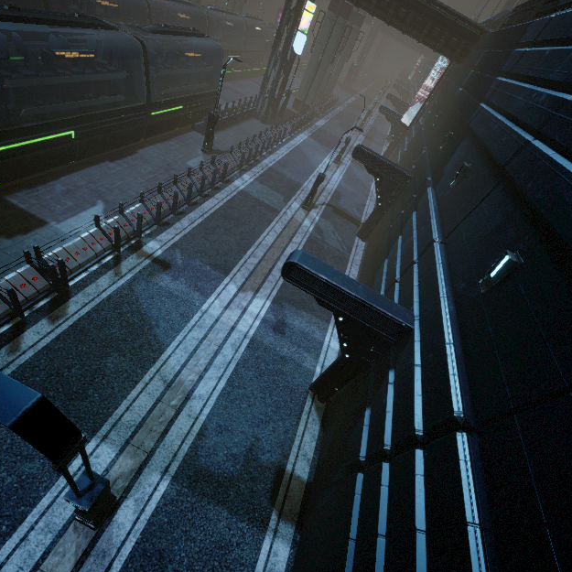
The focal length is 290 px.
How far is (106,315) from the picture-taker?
31.8 feet

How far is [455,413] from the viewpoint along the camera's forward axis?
4705 mm

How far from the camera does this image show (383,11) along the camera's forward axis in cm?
2023

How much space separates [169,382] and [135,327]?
7.37 ft

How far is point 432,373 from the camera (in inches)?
226

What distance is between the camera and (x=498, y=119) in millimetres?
9240

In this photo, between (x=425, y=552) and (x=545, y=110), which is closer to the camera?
(x=425, y=552)

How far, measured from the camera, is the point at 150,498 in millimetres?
7152

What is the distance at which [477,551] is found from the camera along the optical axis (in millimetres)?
3396

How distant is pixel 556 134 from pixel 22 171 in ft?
57.3

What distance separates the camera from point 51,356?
8.32 m

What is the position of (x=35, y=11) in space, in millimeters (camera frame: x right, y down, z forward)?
(-9131, -10007, 10592)

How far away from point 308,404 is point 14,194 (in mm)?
13852

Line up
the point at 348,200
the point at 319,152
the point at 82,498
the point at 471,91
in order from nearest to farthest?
the point at 82,498
the point at 471,91
the point at 348,200
the point at 319,152

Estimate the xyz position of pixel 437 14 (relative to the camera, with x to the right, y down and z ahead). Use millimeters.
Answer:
(9930, -17782, 18970)

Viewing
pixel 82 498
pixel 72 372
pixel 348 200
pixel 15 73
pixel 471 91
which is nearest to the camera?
pixel 82 498

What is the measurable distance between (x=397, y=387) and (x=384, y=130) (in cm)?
4927

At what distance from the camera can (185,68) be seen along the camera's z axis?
758 inches

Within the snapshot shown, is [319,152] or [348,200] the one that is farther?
[319,152]

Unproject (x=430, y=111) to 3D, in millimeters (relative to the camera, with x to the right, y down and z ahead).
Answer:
(11805, -14290, 23763)

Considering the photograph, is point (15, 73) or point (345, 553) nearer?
point (345, 553)

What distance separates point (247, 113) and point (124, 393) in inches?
1009

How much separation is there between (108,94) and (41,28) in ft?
14.4
